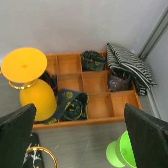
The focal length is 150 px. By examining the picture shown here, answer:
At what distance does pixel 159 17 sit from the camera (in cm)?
50.7

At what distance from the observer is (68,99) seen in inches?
17.15

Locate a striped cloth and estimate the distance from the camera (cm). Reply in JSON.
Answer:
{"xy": [130, 67], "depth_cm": 49.1}

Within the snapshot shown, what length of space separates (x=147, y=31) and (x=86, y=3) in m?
0.256

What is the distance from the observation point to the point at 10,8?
1.356 ft

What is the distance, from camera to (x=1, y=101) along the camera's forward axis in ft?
1.666

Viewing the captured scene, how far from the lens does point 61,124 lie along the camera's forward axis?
1.446ft

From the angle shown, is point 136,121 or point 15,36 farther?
point 15,36

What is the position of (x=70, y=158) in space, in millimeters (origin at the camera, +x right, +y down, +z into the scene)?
(-40, 217, 439)

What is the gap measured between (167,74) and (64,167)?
447 millimetres

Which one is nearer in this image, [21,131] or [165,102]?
[21,131]

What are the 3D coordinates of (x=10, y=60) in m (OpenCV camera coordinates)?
(-0.125, -0.041, 0.260)

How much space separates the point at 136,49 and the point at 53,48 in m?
0.334

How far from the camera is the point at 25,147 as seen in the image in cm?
12.4

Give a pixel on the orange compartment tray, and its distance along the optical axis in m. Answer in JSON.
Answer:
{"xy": [95, 119], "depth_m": 0.451}

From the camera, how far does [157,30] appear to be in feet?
1.742

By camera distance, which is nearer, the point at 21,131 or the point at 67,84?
the point at 21,131

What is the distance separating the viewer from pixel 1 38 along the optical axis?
49.3 centimetres

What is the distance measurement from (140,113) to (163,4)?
477 millimetres
